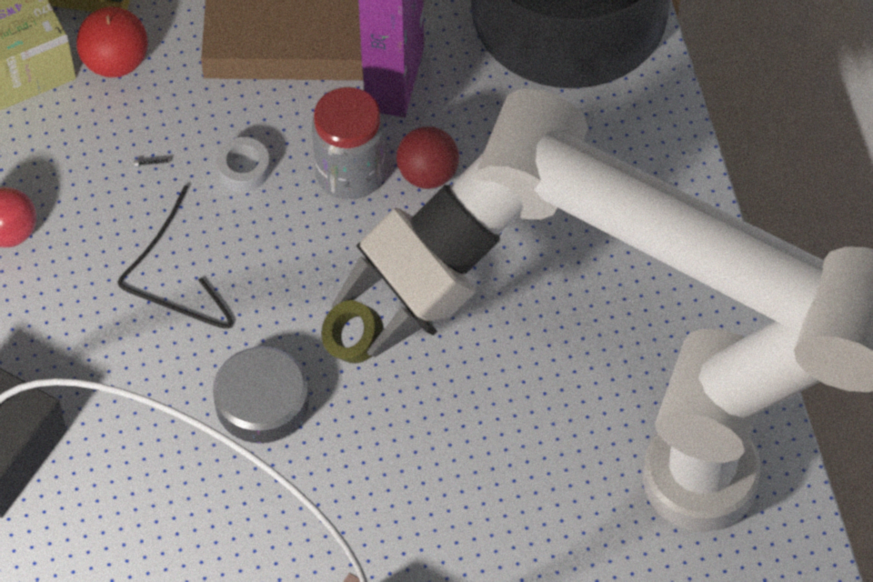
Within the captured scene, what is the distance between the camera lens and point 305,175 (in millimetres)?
2730

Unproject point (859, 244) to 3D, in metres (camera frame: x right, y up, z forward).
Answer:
(0.436, 0.048, 2.963)

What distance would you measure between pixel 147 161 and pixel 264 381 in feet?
0.93

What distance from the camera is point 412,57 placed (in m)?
2.73

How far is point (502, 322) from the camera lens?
264.8cm

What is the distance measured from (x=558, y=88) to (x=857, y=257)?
610mm

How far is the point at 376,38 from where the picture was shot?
8.716 ft

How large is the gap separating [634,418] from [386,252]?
0.910 feet

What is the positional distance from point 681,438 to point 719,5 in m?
1.08

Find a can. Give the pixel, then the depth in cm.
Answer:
(261, 395), 257.2 cm

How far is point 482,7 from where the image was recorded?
2749mm

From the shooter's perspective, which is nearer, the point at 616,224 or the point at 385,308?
the point at 616,224

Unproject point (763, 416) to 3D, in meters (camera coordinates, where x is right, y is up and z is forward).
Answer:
(0.295, -0.113, 2.597)

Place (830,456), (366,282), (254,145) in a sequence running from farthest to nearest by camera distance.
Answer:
(830,456)
(254,145)
(366,282)

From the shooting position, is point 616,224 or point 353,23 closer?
point 616,224

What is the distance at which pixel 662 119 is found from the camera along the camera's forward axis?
275.9 cm

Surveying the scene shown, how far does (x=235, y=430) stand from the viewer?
8.438ft

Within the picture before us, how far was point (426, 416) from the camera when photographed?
2.60 meters
